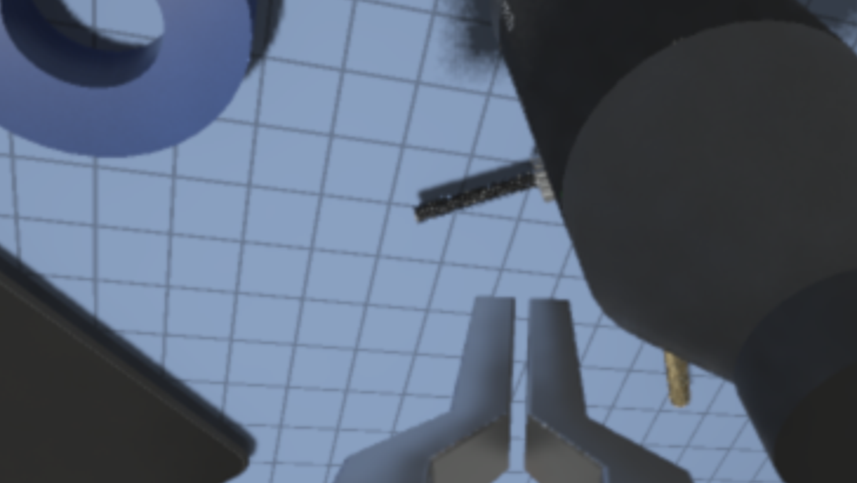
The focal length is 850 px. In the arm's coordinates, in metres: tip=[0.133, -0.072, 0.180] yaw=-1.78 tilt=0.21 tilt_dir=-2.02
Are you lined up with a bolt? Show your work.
Bolt: pixel (486, 194)
Going straight down, the gripper lands at: (457, 78)
Gap right in the image ≈ 0.006 m
Gap up in the image ≈ -0.032 m
Image right, in the arm's axes = (cos(yaw), sin(yaw)) = (cos(-1.78), sin(-1.78)) = (-0.208, -0.978)
Image up, in the arm's axes = (-sin(yaw), cos(yaw)) = (0.978, -0.208)
Move = gap right × image right + gap up × image up = 0.006 × (-0.208, -0.978) + (-0.032) × (0.978, -0.208) = (-0.033, 0.001) m
Target = tip + move = (0.133, -0.072) + (-0.033, 0.001) = (0.100, -0.071) m
Length of the move = √((-0.033)² + 0.001²) = 0.033 m
Lined up (within 0.02 m)? 0.033 ≥ 0.02, so no
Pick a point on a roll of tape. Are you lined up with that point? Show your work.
Roll of tape: pixel (12, 36)
Going straight down, the gripper lands at: (457, 78)
Gap right in the image ≈ -0.097 m
Gap up in the image ≈ 0.025 m
Image right, in the arm's axes = (cos(yaw), sin(yaw)) = (cos(-1.78), sin(-1.78)) = (-0.208, -0.978)
Image up, in the arm's axes = (-sin(yaw), cos(yaw)) = (0.978, -0.208)
Move = gap right × image right + gap up × image up = -0.097 × (-0.208, -0.978) + 0.025 × (0.978, -0.208) = (0.045, 0.090) m
Target = tip + move = (0.133, -0.072) + (0.045, 0.090) = (0.178, 0.018) m
Length of the move = √(0.045² + 0.090²) = 0.101 m
Lined up (within 0.02 m)? 0.101 ≥ 0.02, so no
